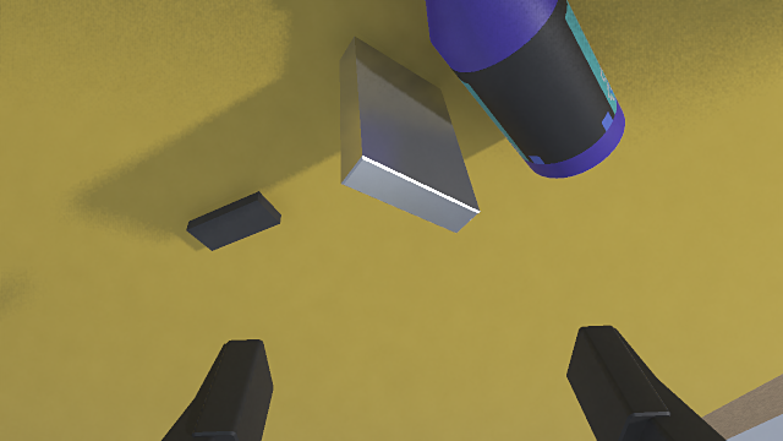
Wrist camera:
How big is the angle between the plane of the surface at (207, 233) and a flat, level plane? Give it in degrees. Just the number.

0

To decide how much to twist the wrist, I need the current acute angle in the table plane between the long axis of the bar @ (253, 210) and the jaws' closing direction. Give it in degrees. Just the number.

24

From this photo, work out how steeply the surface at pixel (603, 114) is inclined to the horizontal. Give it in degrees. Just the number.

40

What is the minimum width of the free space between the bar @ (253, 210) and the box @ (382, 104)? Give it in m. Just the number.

0.117

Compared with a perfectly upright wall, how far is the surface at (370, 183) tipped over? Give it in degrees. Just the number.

90

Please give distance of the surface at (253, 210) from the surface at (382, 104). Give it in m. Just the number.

0.154

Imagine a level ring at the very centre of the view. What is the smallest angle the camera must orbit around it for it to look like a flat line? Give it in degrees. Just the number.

43

